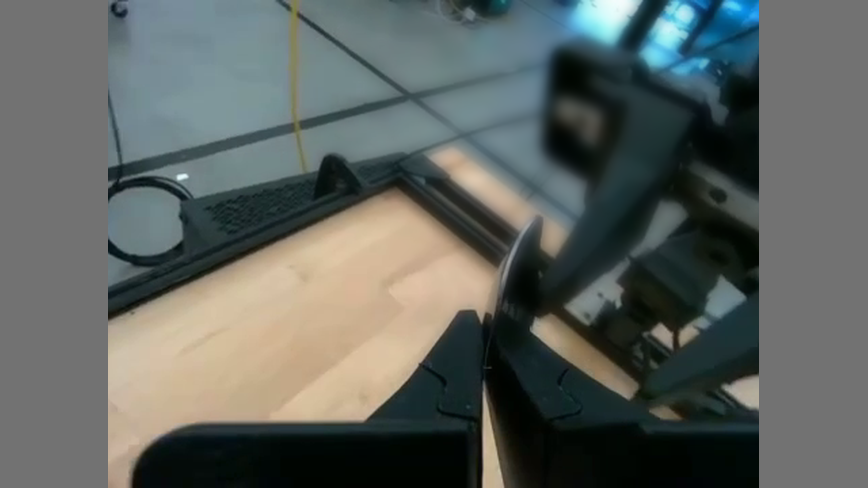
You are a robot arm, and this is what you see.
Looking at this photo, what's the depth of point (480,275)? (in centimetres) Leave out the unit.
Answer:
58.0
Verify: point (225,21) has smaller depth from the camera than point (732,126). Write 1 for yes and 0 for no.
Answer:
0
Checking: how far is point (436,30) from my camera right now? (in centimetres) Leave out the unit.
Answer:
379.2
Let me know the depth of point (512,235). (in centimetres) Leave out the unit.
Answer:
62.9
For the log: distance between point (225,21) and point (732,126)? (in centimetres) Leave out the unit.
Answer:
313.5
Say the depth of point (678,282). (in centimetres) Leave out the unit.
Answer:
47.7
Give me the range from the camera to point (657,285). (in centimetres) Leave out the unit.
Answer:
49.2
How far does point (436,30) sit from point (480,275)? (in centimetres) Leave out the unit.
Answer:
372.3
